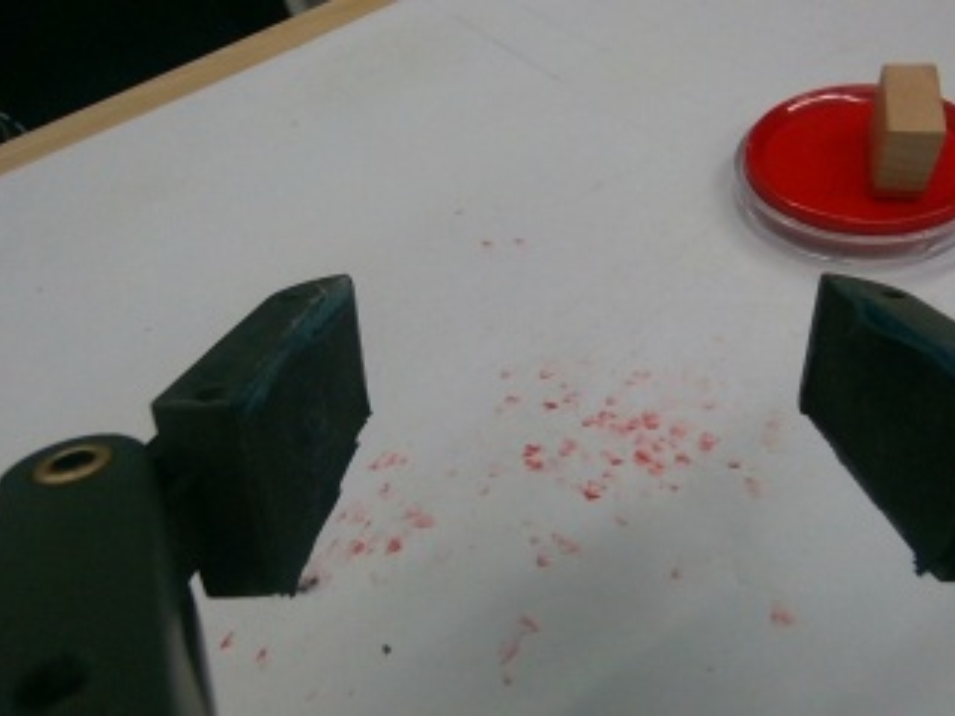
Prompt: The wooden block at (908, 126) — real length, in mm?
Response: around 40 millimeters

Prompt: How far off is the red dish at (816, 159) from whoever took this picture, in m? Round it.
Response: The red dish at (816, 159) sits about 0.21 meters away.

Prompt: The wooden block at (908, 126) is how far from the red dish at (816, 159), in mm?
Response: It comes to 37 millimeters.

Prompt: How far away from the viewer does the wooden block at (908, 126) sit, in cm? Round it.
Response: Looks like 18 centimeters.

